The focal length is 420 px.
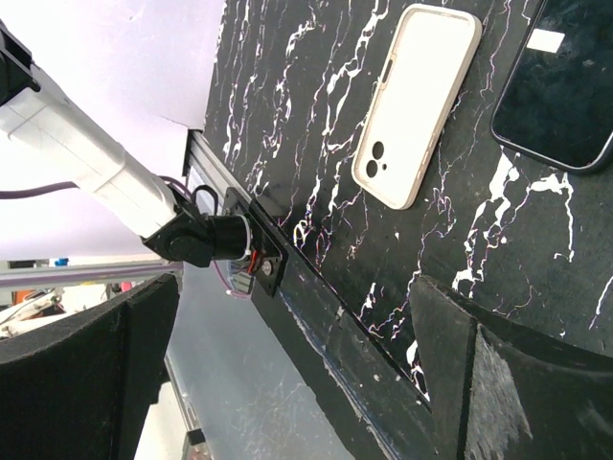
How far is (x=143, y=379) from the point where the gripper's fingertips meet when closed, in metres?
0.057

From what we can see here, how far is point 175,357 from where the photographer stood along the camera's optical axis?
37.47 inches

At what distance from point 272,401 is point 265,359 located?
0.179 ft

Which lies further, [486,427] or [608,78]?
[608,78]

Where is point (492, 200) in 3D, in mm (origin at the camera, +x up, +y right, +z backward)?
(20, 126, -279)

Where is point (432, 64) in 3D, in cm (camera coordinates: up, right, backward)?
(12.7, 9.7, -31.8)

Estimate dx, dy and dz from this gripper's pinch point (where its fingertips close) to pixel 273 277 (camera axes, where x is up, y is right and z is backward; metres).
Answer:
(-0.042, -0.037, -0.387)

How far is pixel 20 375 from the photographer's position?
2.68 inches

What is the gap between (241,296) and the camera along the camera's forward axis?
626mm

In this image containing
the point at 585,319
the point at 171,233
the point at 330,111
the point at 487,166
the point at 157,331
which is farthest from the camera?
the point at 171,233

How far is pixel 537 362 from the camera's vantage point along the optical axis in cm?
6.7

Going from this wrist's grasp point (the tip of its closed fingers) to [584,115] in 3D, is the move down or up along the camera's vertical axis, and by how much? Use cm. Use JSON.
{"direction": "up", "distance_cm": 8.1}

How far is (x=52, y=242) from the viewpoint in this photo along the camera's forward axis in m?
0.784

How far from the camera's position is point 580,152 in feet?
0.726

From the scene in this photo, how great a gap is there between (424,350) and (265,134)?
1.522ft

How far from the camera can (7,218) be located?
0.725 meters

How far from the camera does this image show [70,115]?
1.239ft

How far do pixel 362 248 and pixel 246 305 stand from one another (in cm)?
28.0

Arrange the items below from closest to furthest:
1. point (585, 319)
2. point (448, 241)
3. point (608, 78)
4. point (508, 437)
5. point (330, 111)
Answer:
point (508, 437) → point (608, 78) → point (585, 319) → point (448, 241) → point (330, 111)

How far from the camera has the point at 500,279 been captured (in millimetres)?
275

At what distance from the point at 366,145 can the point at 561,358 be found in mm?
330

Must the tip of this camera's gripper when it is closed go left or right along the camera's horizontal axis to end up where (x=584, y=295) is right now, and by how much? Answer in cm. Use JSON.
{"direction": "right", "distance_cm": 16.3}

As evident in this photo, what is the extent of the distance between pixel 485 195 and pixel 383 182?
0.328ft

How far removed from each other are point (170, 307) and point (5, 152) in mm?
697

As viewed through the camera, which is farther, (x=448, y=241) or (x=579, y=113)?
(x=448, y=241)

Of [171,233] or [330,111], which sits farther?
[171,233]

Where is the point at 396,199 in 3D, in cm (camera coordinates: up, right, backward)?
(2.6, 7.6, -35.2)
